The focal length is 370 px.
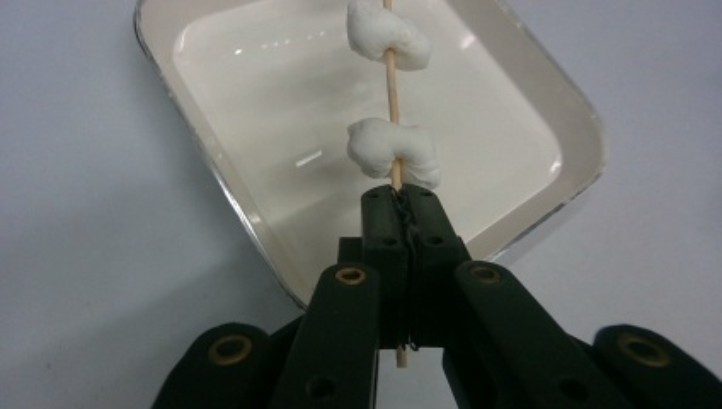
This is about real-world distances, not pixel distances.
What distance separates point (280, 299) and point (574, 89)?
5.94 inches

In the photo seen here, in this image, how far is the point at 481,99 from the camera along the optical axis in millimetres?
171

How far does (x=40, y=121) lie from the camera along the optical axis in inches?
5.01

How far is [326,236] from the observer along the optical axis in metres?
0.13

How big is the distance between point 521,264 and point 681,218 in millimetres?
95

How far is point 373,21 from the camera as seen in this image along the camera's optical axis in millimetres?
99

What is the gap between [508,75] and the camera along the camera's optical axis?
0.18m

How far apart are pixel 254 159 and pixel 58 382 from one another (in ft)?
0.29

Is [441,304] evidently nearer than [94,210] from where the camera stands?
Yes

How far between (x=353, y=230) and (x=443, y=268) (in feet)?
0.20

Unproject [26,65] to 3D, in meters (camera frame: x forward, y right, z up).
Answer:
(0.133, -0.122, 0.051)

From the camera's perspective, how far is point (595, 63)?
203 millimetres

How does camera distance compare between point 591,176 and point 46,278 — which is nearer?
point 46,278

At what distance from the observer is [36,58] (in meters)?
0.14

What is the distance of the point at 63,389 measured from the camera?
0.337 ft

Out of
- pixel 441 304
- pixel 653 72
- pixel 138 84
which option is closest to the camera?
pixel 441 304

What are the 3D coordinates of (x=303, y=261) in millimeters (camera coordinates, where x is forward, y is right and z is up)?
(127, -20, -19)

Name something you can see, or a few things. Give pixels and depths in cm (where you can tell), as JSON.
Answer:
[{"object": "shallow white tray", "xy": [544, 109], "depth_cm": 17.1}, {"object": "thin wooden skewer", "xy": [392, 77]}]
